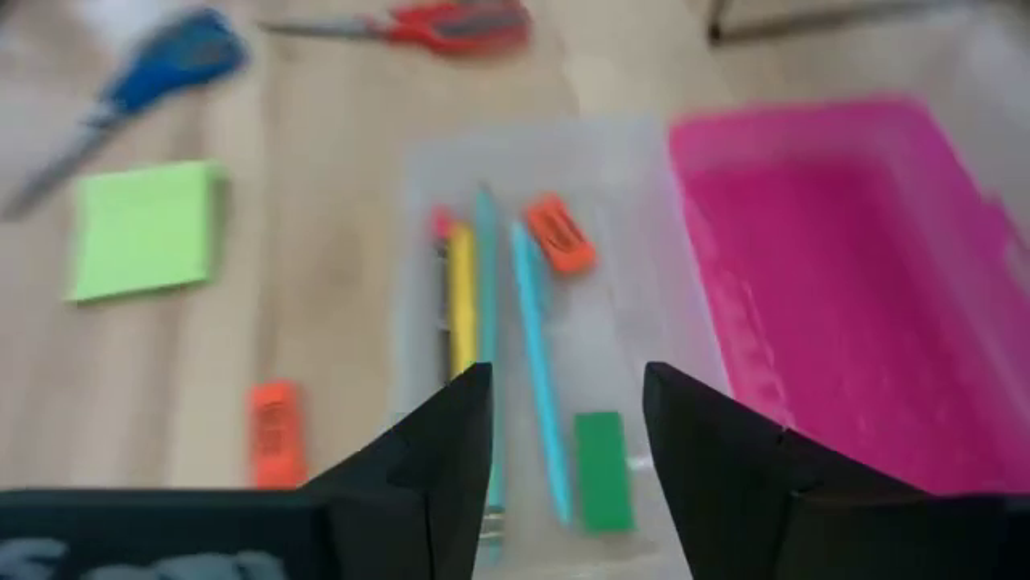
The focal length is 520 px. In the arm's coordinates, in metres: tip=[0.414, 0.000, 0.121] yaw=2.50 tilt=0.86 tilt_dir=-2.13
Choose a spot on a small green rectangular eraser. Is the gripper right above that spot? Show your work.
Small green rectangular eraser: pixel (605, 505)
Going straight down, the gripper lands at: (570, 477)
Offset right in the image ≈ 0.014 m
Offset up in the image ≈ -0.012 m
Image right, in the arm's axes = (cos(yaw), sin(yaw)) = (cos(2.50), sin(2.50)) = (-0.801, 0.598)
Image up, in the arm's axes = (-sin(yaw), cos(yaw)) = (-0.598, -0.801)
Move = offset right * image right + offset up * image up = 0.014 * (-0.801, 0.598) + (-0.012) * (-0.598, -0.801) = (-0.004, 0.018) m
Goal = tip + move = (0.414, 0.000) + (-0.004, 0.018) = (0.410, 0.018) m
Distance to move = sqrt((-0.004)^2 + 0.018^2) = 0.018 m
Lined up (within 0.02 m)? 0.018 < 0.02, so yes
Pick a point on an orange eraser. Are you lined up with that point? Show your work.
Orange eraser: pixel (567, 247)
Going straight down, the gripper lands at: (570, 477)
Offset right in the image ≈ 0.004 m
Offset up in the image ≈ 0.110 m
Image right, in the arm's axes = (cos(yaw), sin(yaw)) = (cos(2.50), sin(2.50)) = (-0.801, 0.598)
Image up, in the arm's axes = (-sin(yaw), cos(yaw)) = (-0.598, -0.801)
Move = offset right * image right + offset up * image up = 0.004 * (-0.801, 0.598) + 0.110 * (-0.598, -0.801) = (-0.069, -0.086) m
Goal = tip + move = (0.414, 0.000) + (-0.069, -0.086) = (0.345, -0.086) m
Distance to move = sqrt((-0.069)^2 + (-0.086)^2) = 0.110 m
Lined up (within 0.02 m)? 0.110 >= 0.02, so no
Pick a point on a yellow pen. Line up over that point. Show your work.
Yellow pen: pixel (462, 240)
Going straight down, the gripper lands at: (570, 477)
Offset right in the image ≈ -0.050 m
Offset up in the image ≈ 0.116 m
Image right, in the arm's axes = (cos(yaw), sin(yaw)) = (cos(2.50), sin(2.50)) = (-0.801, 0.598)
Image up, in the arm's axes = (-sin(yaw), cos(yaw)) = (-0.598, -0.801)
Move = offset right * image right + offset up * image up = -0.050 * (-0.801, 0.598) + 0.116 * (-0.598, -0.801) = (-0.029, -0.123) m
Goal = tip + move = (0.414, 0.000) + (-0.029, -0.123) = (0.385, -0.123) m
Distance to move = sqrt((-0.029)^2 + (-0.123)^2) = 0.126 m
Lined up to begin with (within 0.02 m)? 0.126 >= 0.02, so no
